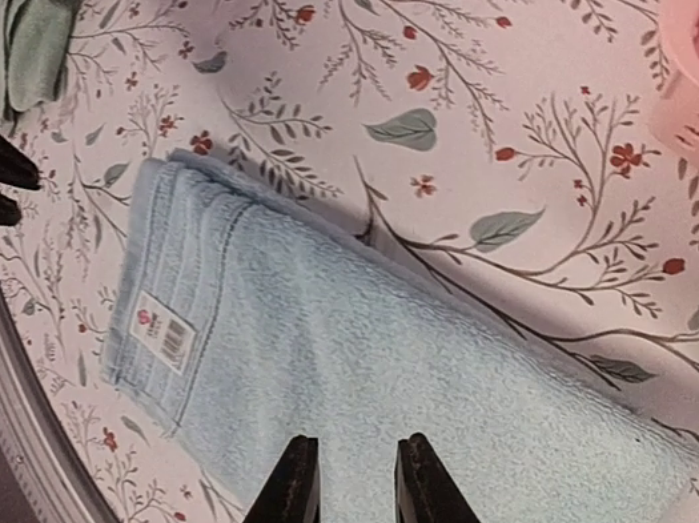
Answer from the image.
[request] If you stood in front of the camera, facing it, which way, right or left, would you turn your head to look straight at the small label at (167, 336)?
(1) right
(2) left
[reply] (1) right
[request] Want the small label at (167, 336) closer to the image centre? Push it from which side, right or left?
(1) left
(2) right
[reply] (1) left
